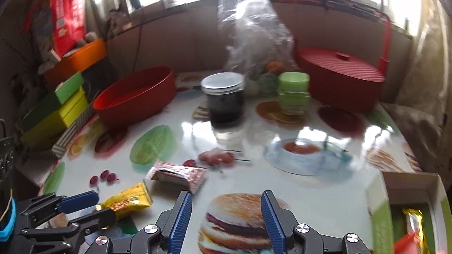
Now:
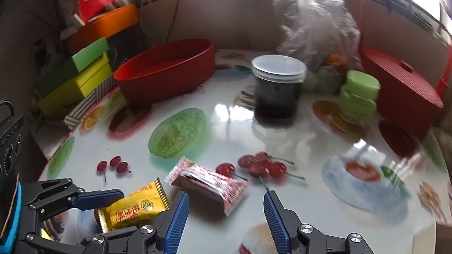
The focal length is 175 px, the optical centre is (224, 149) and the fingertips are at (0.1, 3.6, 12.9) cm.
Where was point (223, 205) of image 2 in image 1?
[189, 186]
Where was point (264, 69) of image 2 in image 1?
[211, 86]
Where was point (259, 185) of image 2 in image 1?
[214, 170]
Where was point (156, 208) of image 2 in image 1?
[142, 202]
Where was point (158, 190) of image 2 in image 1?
[143, 188]
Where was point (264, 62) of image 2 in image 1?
[211, 81]
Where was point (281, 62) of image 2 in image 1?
[224, 77]
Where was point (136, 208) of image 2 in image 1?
[126, 201]
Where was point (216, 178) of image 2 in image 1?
[182, 168]
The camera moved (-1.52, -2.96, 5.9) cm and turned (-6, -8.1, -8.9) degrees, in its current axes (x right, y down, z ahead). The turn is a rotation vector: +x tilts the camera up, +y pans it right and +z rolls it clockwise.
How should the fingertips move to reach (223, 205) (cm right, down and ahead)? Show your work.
Same point in image 1: (189, 186)
Lens distortion: small
Without the rotation = (189, 186) rotated by (6, 8.1, 8.9) degrees = (211, 163)
Parallax in y = 163 - 205 = -42 px
Pixels from centre = 163 - 149 = 14 px
Depth = (focal length × move down - pixels from centre × move ahead) / parallax = (175 × (-2.96) - 14 × 5.9) / (-42) = (-518 - 82.6) / (-42) = -600.6 / (-42) = 14.3 cm
Right of the camera = (x - centre x) × depth / focal length = (223 - 224) × 14.3 / 175 = -0.1 cm
Down from the camera = (y - centre y) × depth / focal length = (205 - 149) × 14.3 / 175 = 4.6 cm
Offset = (right, down, depth) - fingertips = (-0.1, 4.6, 14.3) - (0.1, 3.6, 12.9) = (-0.2, 1.0, 1.4) cm
Is that point where the fingertips would close? maybe
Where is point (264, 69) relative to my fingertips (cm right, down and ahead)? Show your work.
Same point in image 1: (211, 86)
Lens distortion: too large to triangulate
Depth by eye ≈ 18.6 cm
Right of the camera ≈ 4.6 cm
Down from the camera ≈ -9.5 cm
Offset = (right, down, depth) - fingertips = (4.6, -9.5, 18.6) - (0.1, 3.6, 12.9) = (4.5, -13.1, 5.7) cm
Is that point where the fingertips would close? no
